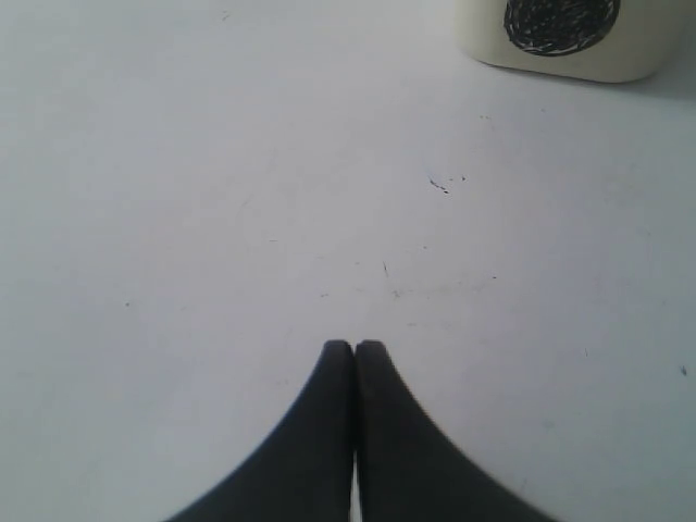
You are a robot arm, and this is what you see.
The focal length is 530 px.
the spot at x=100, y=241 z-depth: 28.0 centimetres
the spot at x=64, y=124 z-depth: 34.9 centimetres
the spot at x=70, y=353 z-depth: 23.6 centimetres
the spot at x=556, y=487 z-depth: 20.1 centimetres
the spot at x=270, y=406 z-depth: 22.0 centimetres
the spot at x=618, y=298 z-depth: 26.0 centimetres
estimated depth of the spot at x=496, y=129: 35.1 centimetres
